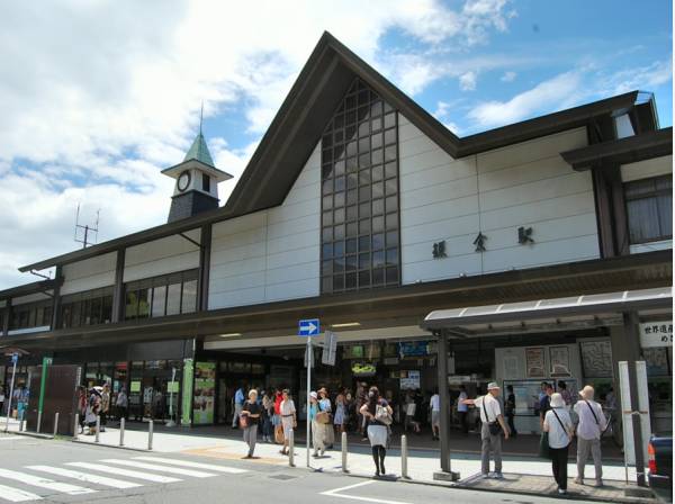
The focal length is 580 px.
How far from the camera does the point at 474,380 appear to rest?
69.2 feet

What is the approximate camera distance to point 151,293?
92.1ft

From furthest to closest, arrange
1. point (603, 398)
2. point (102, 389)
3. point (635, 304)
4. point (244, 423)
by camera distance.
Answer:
point (102, 389) → point (603, 398) → point (244, 423) → point (635, 304)

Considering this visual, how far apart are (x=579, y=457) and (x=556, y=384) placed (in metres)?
8.49

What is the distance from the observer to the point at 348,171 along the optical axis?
2169 cm

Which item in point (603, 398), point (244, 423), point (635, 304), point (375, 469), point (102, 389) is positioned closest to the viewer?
point (635, 304)

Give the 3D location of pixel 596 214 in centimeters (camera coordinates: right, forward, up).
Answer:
(701, 1568, 102)

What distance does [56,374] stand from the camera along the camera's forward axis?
68.0 ft

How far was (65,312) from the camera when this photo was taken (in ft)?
110

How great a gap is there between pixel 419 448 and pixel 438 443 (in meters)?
1.25

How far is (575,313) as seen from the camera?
1018 cm

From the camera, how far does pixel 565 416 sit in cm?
983

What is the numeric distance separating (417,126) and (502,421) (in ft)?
38.0

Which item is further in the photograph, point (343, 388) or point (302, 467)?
point (343, 388)

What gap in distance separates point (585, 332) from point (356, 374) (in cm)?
1041

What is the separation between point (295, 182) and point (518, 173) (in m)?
9.21

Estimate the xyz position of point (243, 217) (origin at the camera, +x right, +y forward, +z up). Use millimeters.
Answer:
(-3952, 24406, 1443)

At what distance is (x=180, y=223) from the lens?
25.0 m

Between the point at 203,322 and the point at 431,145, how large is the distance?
10.6 meters

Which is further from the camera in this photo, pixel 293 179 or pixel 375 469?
pixel 293 179

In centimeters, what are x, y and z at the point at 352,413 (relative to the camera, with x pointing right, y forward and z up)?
(58, 2217, -617)

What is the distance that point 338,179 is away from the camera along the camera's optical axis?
2194 cm

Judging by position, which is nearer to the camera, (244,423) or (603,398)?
(244,423)
